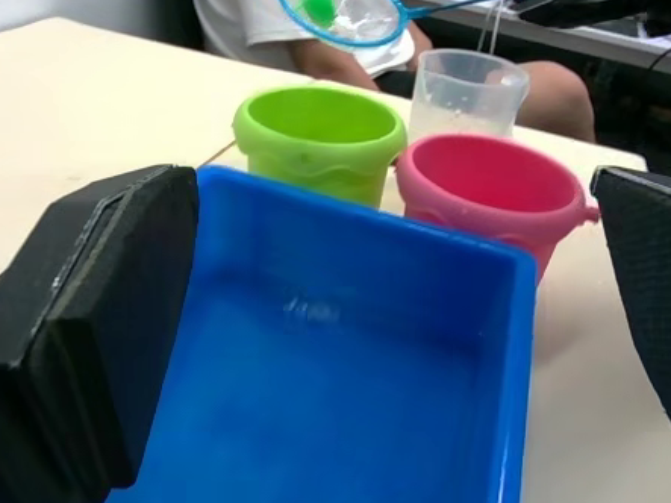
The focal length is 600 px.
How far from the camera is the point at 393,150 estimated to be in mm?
363

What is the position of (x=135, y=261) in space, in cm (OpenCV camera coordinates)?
(-2.4, 0.1, 7.0)

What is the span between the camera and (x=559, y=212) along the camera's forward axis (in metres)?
0.314

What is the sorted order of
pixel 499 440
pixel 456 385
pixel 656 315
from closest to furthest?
pixel 656 315 → pixel 499 440 → pixel 456 385

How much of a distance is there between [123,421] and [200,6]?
93.8cm

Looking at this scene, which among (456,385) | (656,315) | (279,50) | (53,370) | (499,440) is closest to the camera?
(53,370)

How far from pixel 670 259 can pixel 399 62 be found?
0.940 metres

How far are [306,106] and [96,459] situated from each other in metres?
0.378

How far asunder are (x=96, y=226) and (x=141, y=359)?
0.017 m

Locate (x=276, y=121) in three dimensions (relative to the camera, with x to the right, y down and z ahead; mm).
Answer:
(-42, -91, 415)

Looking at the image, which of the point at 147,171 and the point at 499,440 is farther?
the point at 499,440

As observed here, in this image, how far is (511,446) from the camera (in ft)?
0.670

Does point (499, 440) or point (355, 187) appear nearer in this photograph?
point (499, 440)

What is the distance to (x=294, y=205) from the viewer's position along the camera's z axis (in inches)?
12.64

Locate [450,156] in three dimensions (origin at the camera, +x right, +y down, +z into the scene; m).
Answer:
(0.076, -0.063, 0.386)

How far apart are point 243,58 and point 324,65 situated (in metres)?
0.137

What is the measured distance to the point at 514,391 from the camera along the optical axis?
225mm

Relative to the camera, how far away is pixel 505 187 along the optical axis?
15.18 inches

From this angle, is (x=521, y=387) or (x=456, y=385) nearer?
(x=521, y=387)

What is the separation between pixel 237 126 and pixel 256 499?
0.216m

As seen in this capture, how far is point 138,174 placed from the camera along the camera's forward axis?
0.084 m

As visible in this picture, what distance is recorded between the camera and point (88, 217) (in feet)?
0.230

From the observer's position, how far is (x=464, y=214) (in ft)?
1.021
